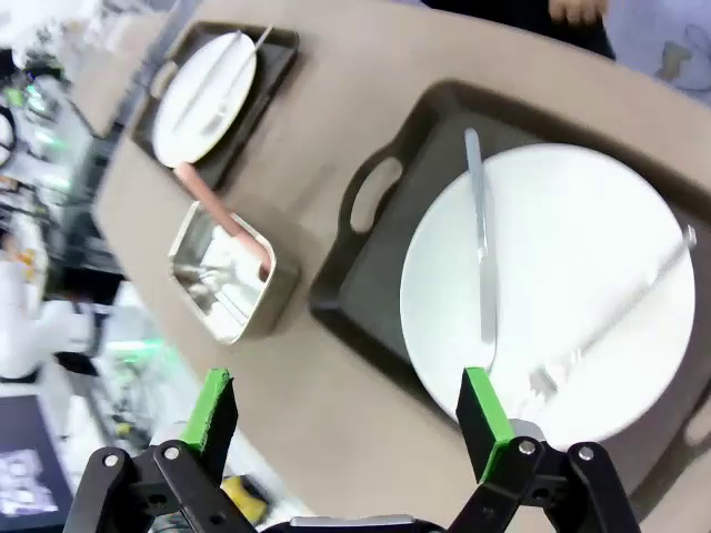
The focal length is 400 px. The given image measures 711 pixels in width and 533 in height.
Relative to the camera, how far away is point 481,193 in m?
0.34

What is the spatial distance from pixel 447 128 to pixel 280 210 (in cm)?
22.7

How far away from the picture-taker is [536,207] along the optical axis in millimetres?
323

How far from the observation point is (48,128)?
6.296 ft

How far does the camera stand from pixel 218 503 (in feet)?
0.25

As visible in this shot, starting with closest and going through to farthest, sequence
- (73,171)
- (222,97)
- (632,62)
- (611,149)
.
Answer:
(611,149)
(222,97)
(632,62)
(73,171)

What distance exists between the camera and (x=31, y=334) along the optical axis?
0.61 m

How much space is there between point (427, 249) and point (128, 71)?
159.4cm

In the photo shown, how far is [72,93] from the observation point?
72.55 inches

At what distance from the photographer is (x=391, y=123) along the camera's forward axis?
1.419 ft

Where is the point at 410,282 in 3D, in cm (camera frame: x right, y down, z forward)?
(4.8, 0.8, 36.6)

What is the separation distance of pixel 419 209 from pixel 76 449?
1.30 meters

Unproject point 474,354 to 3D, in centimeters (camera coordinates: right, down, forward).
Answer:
(10.1, 7.0, 33.3)

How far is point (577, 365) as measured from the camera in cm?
28.6

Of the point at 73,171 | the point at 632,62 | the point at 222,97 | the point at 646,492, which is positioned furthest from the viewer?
the point at 73,171

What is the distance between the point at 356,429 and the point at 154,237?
0.49 meters

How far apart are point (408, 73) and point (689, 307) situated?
1.249 ft

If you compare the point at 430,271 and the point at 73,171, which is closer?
the point at 430,271

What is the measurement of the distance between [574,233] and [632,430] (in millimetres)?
175

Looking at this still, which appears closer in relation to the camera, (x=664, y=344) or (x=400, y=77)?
(x=664, y=344)

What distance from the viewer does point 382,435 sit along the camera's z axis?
15.04 inches

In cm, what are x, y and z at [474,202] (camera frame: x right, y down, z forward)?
(10.4, -6.4, 34.4)
